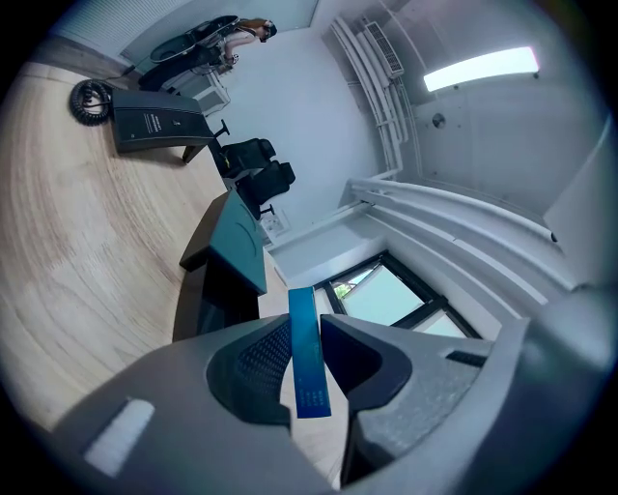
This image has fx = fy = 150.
camera-to-container at (237, 242) distance (m) ... 0.26
farther one between the spot at (306, 218) and the spot at (245, 237) ... spot at (306, 218)
the spot at (341, 300) depth from viewpoint (m) ... 1.92
sensor-to-spot at (375, 173) distance (m) ... 2.48
